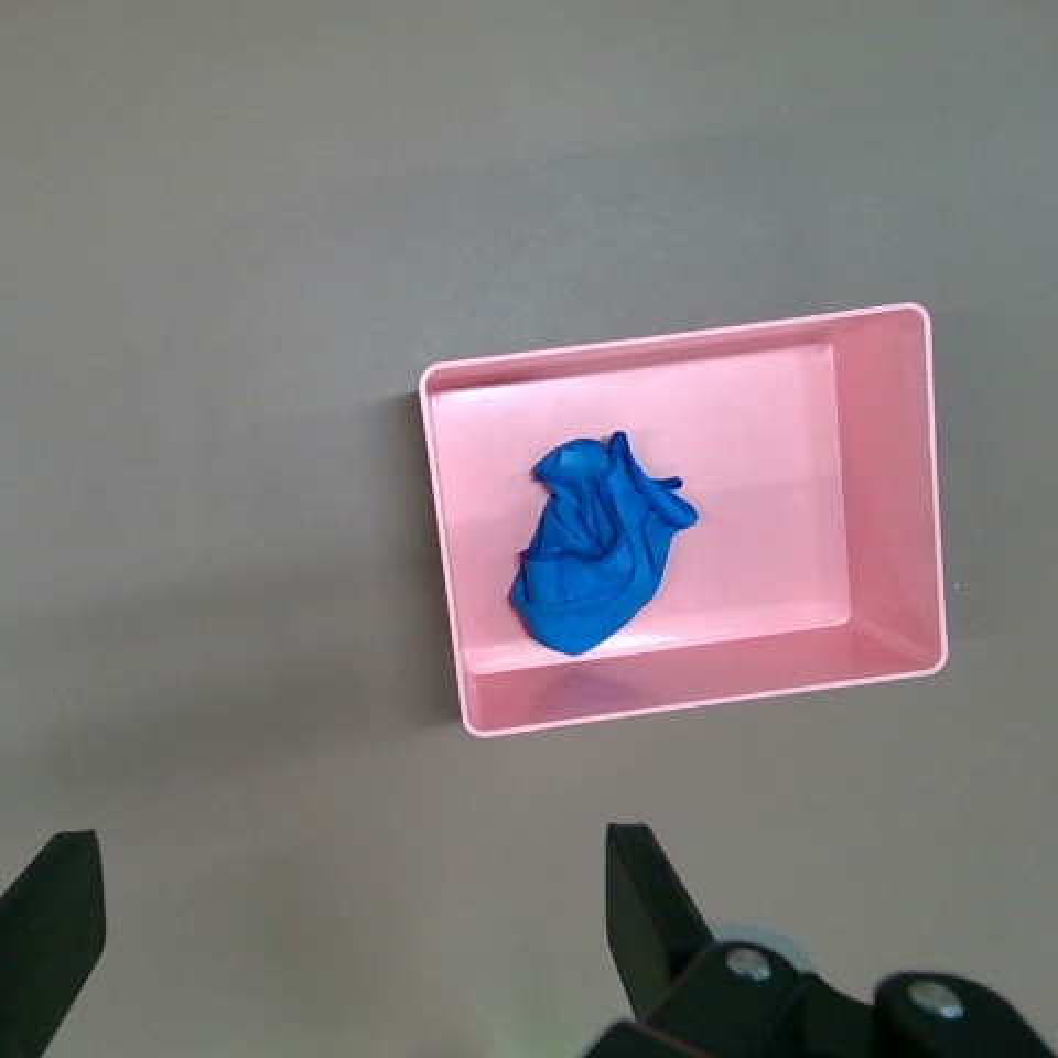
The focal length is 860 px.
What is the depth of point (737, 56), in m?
0.589
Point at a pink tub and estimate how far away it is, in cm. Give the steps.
Pixel: (695, 697)
Edges: (441, 553), (937, 489)
Apparent size = sqrt((937 - 441)^2 + (553 - 489)^2) = 500 px
Real size: about 33.1 cm
Distance = focal length * real size / apparent size = 860 * 33.1 / 500 = 56.9 cm
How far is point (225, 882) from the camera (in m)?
0.670
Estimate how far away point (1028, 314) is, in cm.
61.8
